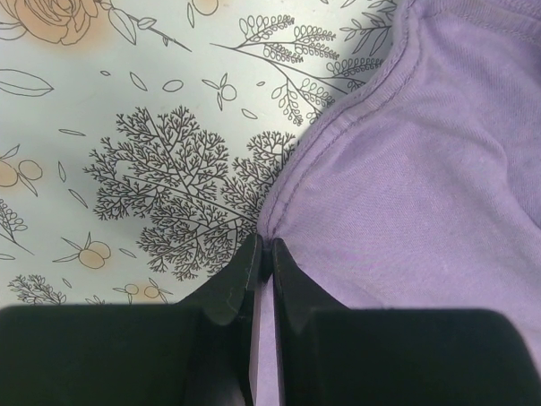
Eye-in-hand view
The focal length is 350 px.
Pick the nearer of pixel <499, 381> and pixel <121, 137>.
Answer:
pixel <499, 381>
Pixel <205, 93> is less than 90 millimeters from camera, true? Answer yes or no.
Answer:
No
Camera distance of pixel <257, 258> (millimetres)?
Answer:
123
